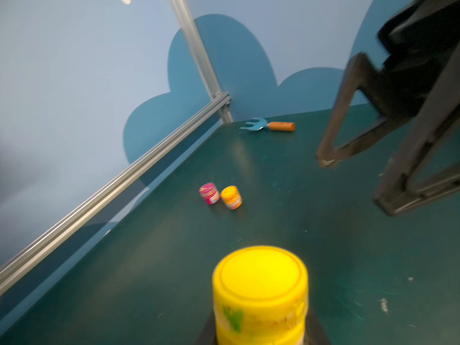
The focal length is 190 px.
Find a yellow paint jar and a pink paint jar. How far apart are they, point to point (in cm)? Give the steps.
Yellow paint jar: pixel (231, 196), depth ≈ 36.9 cm
Pink paint jar: pixel (209, 193), depth ≈ 40.3 cm
Offset in the image plane ≈ 4.9 cm
Depth offset = 40.3 − 36.9 = 3.4 cm
Total distance = √(offset in the image plane² + depth offset²) = √(4.9² + 3.4²) = 6.0 cm
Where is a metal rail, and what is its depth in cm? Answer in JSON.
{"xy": [28, 258], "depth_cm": 35.2}
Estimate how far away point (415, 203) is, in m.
0.092
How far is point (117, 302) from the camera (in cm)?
30.6
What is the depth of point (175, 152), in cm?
59.6
